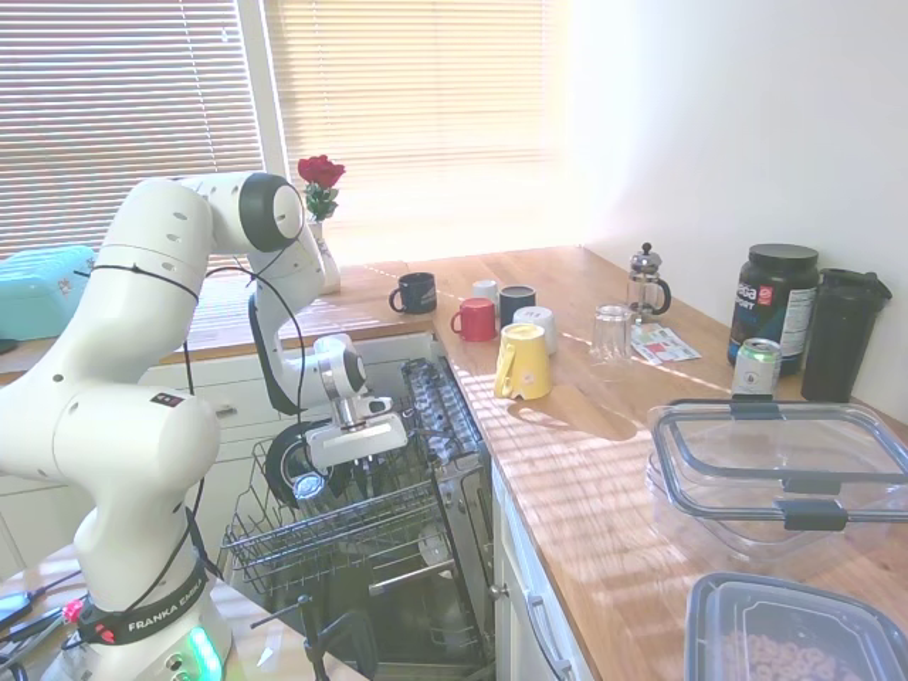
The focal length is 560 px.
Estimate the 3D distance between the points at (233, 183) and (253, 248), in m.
0.084
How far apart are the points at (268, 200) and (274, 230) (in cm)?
3.7
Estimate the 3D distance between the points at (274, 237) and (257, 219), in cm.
3.0
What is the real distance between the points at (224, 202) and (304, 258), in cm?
17.5
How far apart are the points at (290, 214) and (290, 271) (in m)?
0.157
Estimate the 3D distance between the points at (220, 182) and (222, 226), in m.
0.056
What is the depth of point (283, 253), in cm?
83.2
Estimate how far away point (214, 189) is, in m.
0.704
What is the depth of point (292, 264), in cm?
84.8
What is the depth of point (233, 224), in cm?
70.2
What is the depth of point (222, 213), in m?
0.700
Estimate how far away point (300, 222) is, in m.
0.731
